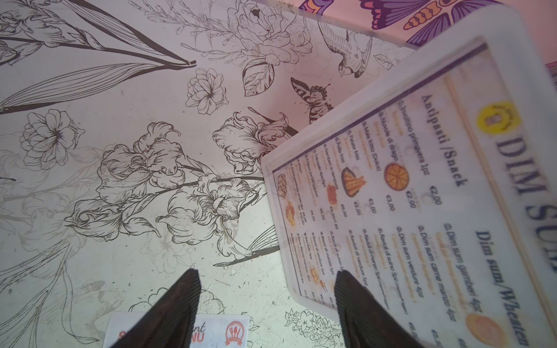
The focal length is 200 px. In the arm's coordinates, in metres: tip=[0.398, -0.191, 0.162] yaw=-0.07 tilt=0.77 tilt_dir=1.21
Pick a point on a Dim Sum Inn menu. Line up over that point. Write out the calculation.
Dim Sum Inn menu: pixel (403, 199)
Where the gripper would land: (236, 248)
Offset right in the picture ≈ 0.085 m
Offset up in the picture ≈ 0.038 m
Picture right, in the arm's axes = (cos(yaw), sin(yaw)) = (cos(-0.07), sin(-0.07)) = (0.998, -0.070)
Picture up, in the arm's axes = (-sin(yaw), cos(yaw)) = (0.070, 0.998)
Move = offset right × picture right + offset up × picture up = 0.085 × (0.998, -0.070) + 0.038 × (0.070, 0.998) = (0.087, 0.032) m
New position = tip + move = (0.398, -0.191) + (0.087, 0.032) = (0.485, -0.159) m
Distance to move = √(0.087² + 0.032²) = 0.093 m
Already lined up (within 0.02 m)? 0.093 ≥ 0.02, so no
